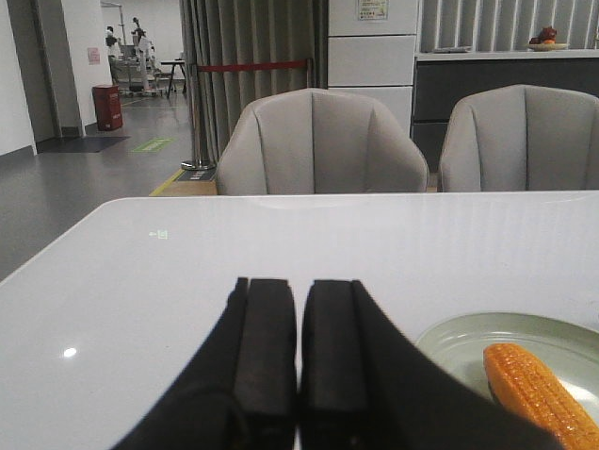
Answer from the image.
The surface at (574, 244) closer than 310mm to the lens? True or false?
False.
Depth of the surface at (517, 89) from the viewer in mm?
1155mm.
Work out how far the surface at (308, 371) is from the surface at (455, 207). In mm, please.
765mm.
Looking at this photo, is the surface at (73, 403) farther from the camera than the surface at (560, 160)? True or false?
False.
